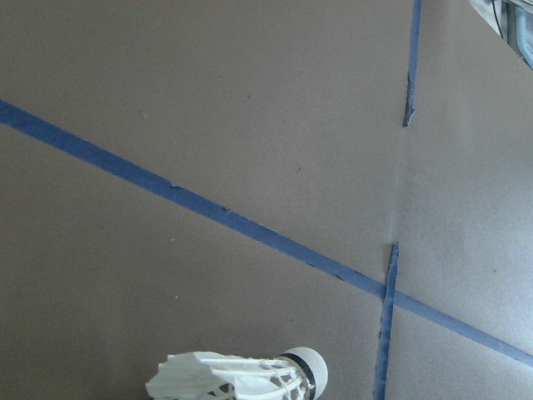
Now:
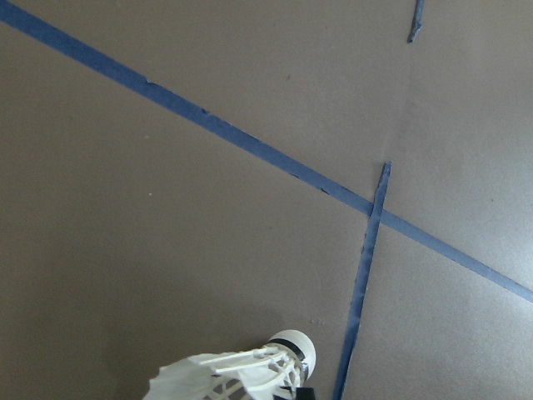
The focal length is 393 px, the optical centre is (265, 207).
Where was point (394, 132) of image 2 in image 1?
[399, 213]
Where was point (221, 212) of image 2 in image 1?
[243, 308]
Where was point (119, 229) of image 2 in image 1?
[146, 336]
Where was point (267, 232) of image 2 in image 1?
[288, 325]
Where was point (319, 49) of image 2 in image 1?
[325, 141]
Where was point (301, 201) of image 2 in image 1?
[318, 290]
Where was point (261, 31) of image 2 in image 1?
[273, 128]
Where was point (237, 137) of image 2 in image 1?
[256, 231]
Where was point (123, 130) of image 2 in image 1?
[149, 234]
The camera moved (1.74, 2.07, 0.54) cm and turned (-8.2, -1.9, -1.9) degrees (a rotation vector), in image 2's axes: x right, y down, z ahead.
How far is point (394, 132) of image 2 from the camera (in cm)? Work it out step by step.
Same point in image 1: (399, 213)
Lens distortion: small
Corrected for the turn = (399, 213) rotated by (8.2, 1.9, 1.9) degrees = (415, 161)
Shift in y = 161 - 132 = 29 px
Pixels from centre = 161 - 207 = -46 px
Depth = (focal length · move down - pixels from centre · move ahead) / shift = (393 · 2.07 - (-46) · 0.54) / 29 = (813.51 - (-24.84)) / 29 = 838.35 / 29 = 28.9 cm
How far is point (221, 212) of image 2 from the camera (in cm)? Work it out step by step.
Same point in image 1: (243, 308)
Lens distortion: small
Corrected for the turn = (243, 308) rotated by (8.2, 1.9, 1.9) degrees = (254, 249)
Shift in y = 249 - 212 = 37 px
Pixels from centre = 249 - 207 = 42 px
Depth = (focal length · move down - pixels from centre · move ahead) / shift = (393 · 2.07 - 42 · 0.54) / 37 = (813.51 - 22.68) / 37 = 790.83 / 37 = 21.4 cm
